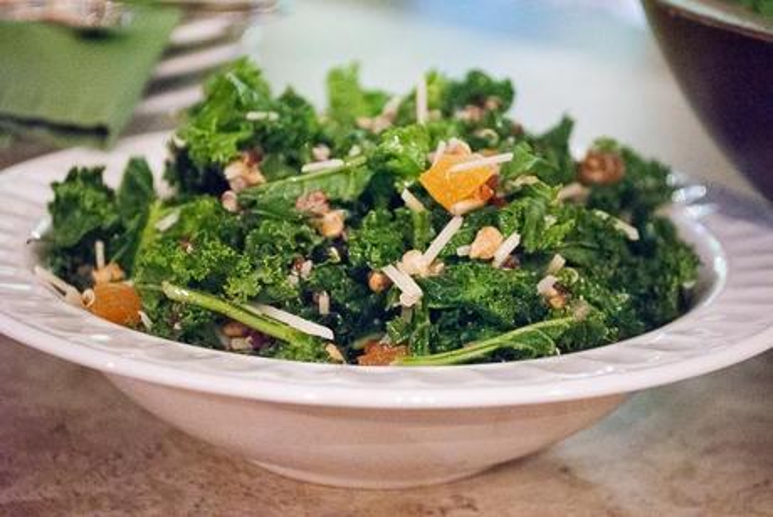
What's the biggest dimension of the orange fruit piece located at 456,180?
about 0.025m
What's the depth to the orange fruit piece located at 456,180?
about 0.602m
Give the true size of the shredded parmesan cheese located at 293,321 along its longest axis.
about 0.030m
